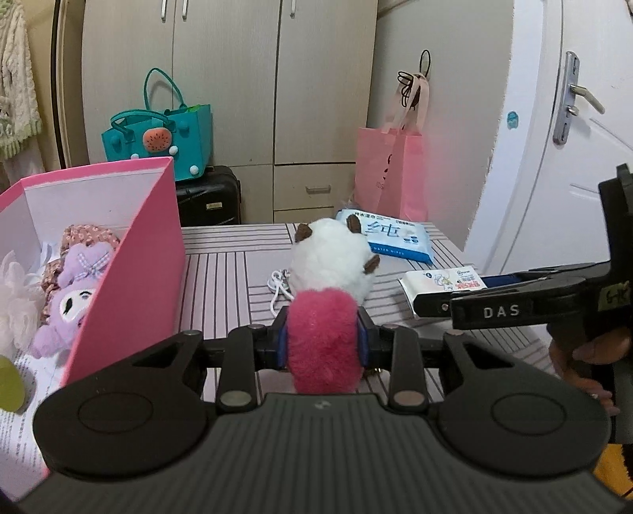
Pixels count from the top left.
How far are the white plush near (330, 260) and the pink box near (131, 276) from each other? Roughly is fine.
14 centimetres

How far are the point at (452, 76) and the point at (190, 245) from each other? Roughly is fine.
64 centimetres

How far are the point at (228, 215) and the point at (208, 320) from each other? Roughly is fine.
66 centimetres

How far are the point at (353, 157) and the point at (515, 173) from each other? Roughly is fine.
69 centimetres

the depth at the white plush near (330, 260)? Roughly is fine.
22 centimetres

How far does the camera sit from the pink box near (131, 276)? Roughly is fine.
13 centimetres

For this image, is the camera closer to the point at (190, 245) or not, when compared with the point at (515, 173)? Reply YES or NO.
YES

